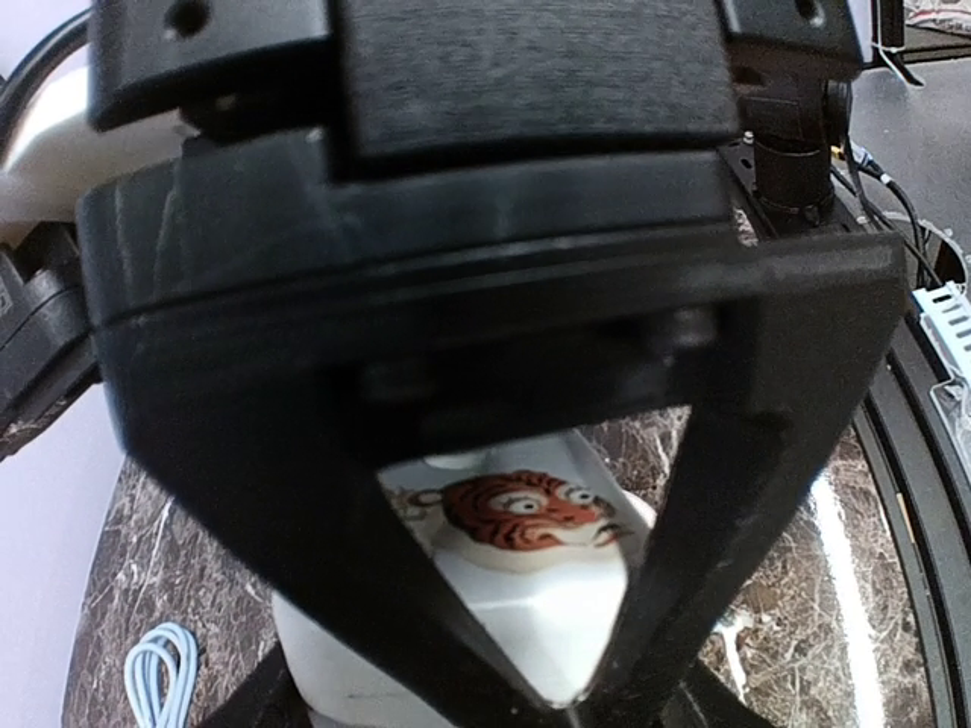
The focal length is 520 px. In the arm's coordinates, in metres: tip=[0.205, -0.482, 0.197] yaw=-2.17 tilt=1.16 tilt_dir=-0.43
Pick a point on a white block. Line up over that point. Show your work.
White block: pixel (524, 608)
Going straight down, the gripper lands at: (618, 689)
Gap right in the picture ≈ 0.020 m (measured parallel to the ground, though from here the point appears left of the landing spot)
Gap up in the picture ≈ -0.003 m
Picture right, in the arm's axes = (cos(yaw), sin(yaw)) = (cos(-2.17), sin(-2.17)) = (-0.564, -0.826)
Picture up, in the arm's axes = (-sin(yaw), cos(yaw)) = (0.826, -0.564)
Move = gap right * picture right + gap up * picture up = 0.020 * (-0.564, -0.826) + (-0.003) * (0.826, -0.564) = (-0.014, -0.015) m
Goal = tip + move = (0.205, -0.482) + (-0.014, -0.015) = (0.191, -0.497) m
Length of the move = sqrt((-0.014)^2 + (-0.015)^2) = 0.021 m
Already lined up (within 0.02 m)? 0.021 >= 0.02, so no
